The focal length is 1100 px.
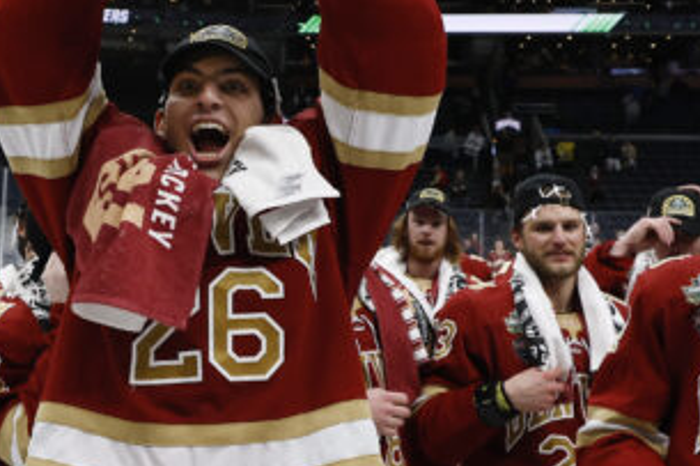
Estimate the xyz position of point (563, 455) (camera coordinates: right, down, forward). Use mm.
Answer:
(669, 700, 3673)

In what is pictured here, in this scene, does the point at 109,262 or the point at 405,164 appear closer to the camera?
the point at 109,262

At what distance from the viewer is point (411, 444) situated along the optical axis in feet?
12.5

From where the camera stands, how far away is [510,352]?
3.75 m

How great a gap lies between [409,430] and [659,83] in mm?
28398

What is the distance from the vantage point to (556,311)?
12.9ft

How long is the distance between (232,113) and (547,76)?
29.9 meters

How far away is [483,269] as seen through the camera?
7855 mm

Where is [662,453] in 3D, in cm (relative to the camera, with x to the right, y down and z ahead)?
(75, 53, 281)

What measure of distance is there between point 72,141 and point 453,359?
208 centimetres

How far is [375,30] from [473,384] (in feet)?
6.56

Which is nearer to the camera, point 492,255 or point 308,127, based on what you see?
point 308,127

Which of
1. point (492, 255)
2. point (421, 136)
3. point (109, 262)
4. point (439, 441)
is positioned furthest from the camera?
point (492, 255)

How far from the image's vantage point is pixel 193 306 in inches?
67.3

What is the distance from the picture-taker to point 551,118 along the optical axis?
2928cm

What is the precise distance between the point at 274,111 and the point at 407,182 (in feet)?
1.04

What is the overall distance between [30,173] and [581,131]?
28.0 m

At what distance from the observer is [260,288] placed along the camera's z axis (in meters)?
1.87

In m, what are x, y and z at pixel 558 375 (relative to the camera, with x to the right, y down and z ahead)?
(0.57, 0.39, 3.18)

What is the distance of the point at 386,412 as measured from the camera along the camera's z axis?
2.42 meters

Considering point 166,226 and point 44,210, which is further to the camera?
point 44,210

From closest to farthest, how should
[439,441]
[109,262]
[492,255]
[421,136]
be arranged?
1. [109,262]
2. [421,136]
3. [439,441]
4. [492,255]

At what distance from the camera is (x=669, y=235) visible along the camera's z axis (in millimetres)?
3732
